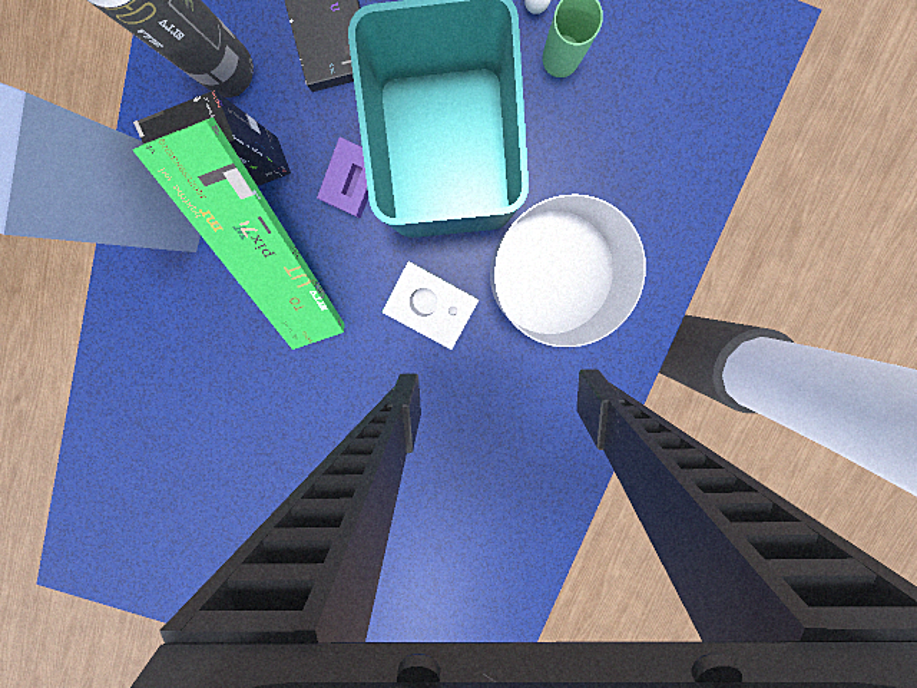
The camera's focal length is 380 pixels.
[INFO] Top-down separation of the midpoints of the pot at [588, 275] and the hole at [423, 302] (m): 0.130
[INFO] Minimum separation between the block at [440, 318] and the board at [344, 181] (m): 0.069
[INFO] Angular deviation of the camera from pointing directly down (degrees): 10
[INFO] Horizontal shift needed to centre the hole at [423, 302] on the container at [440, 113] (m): 0.144
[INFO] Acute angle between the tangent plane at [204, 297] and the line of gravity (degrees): 90
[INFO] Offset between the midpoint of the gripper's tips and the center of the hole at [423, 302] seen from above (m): 0.054
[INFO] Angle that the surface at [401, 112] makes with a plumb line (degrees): 90
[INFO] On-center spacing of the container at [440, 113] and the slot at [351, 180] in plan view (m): 0.094
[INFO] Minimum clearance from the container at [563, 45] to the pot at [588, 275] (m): 0.119
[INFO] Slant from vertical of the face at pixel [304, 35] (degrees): 90
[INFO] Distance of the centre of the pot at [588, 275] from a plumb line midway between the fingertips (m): 0.089
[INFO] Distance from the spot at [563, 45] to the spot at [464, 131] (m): 0.105
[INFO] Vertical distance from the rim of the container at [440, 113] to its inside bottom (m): 0.093
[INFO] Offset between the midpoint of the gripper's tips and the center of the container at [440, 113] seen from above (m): 0.164
